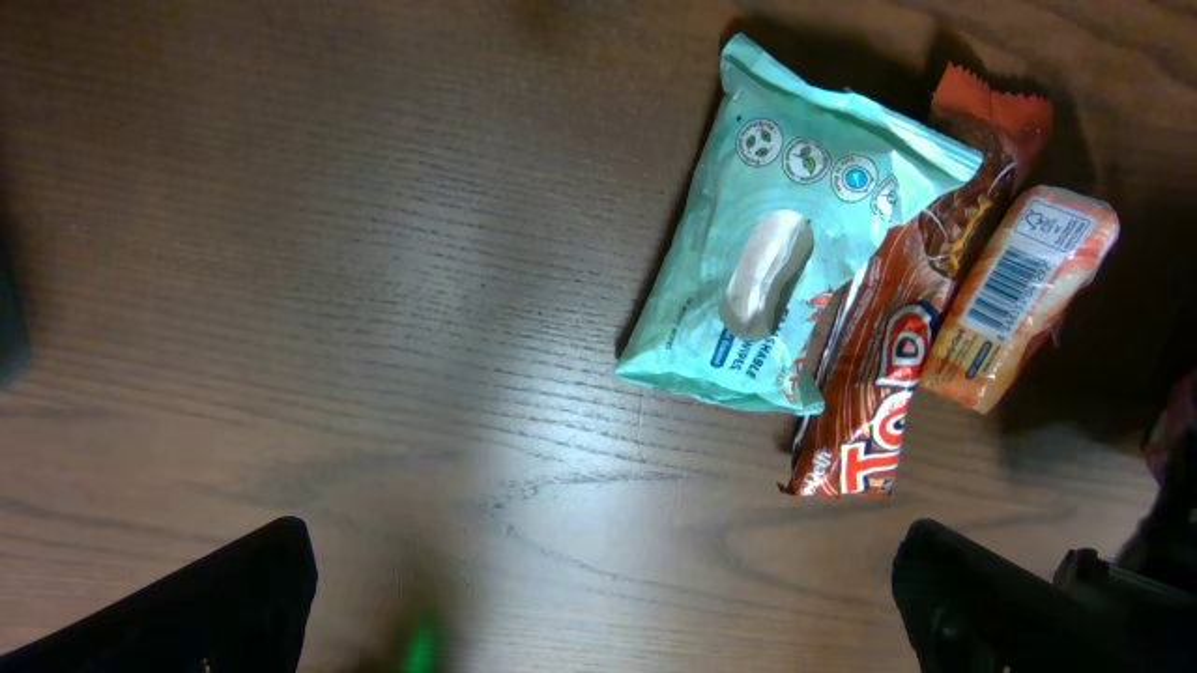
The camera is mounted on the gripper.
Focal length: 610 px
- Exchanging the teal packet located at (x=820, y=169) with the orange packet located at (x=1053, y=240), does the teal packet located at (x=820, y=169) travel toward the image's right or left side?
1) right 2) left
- 1
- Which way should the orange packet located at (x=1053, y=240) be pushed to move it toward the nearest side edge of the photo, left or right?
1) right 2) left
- 1
